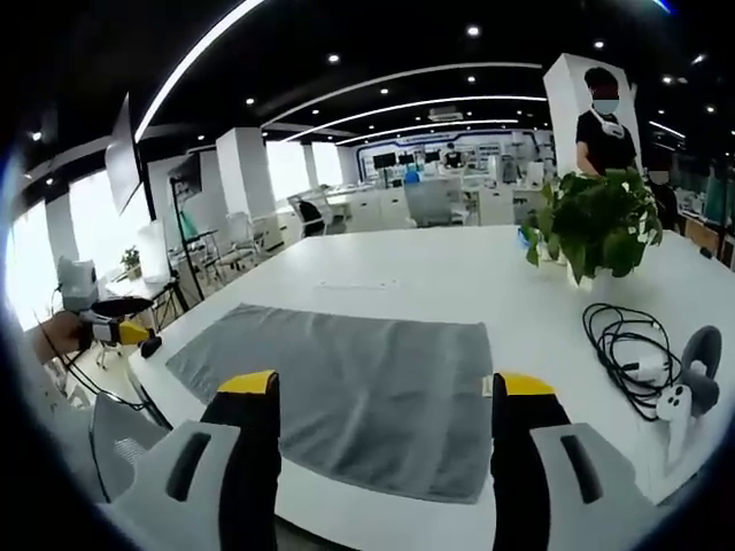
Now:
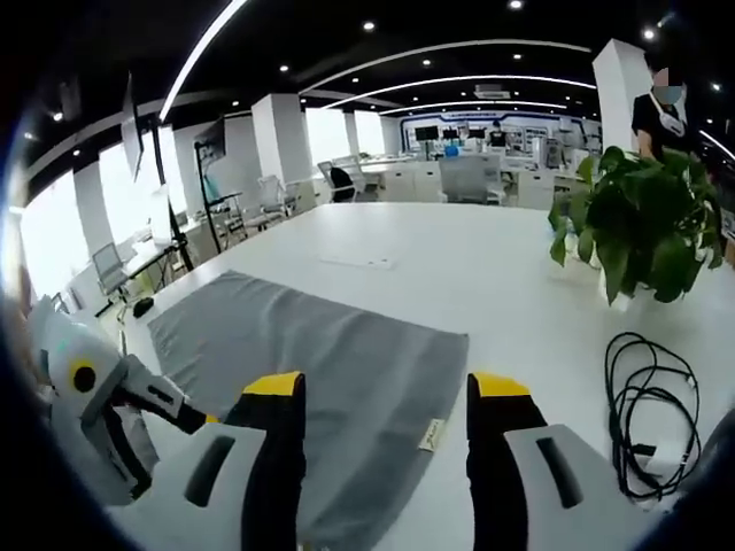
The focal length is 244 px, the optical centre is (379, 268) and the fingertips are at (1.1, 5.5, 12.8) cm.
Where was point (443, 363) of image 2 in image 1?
[474, 344]
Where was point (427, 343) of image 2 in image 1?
[457, 334]
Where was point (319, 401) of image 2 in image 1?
[395, 389]
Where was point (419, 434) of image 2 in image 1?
[478, 389]
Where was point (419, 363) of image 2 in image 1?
[457, 348]
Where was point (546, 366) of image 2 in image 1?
[541, 334]
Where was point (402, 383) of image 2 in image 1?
[451, 363]
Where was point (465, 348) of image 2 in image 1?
[484, 333]
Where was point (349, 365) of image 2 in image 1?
[405, 360]
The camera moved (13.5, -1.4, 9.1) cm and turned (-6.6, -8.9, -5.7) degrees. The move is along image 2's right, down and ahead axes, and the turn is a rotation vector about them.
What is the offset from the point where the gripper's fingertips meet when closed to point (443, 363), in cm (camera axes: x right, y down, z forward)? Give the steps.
In image 1: (474, 344)
Lens distortion: too large to triangulate
Depth by eye ≈ 29.4 cm
Right of the camera ≈ 8.4 cm
Down from the camera ≈ 12.4 cm
From the fingertips = (right, down, depth) - fingertips = (8.4, 12.4, 29.4) - (1.1, 5.5, 12.8) = (7.3, 6.9, 16.6) cm
Between the fingers? no
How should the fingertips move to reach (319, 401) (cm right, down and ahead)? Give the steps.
In image 1: (395, 389)
Lens distortion: too large to triangulate
Depth by eye ≈ 26.0 cm
Right of the camera ≈ -7.3 cm
Down from the camera ≈ 16.3 cm
From the fingertips = (right, down, depth) - fingertips = (-7.3, 16.3, 26.0) - (1.1, 5.5, 12.8) = (-8.4, 10.8, 13.2) cm
Between the fingers? no
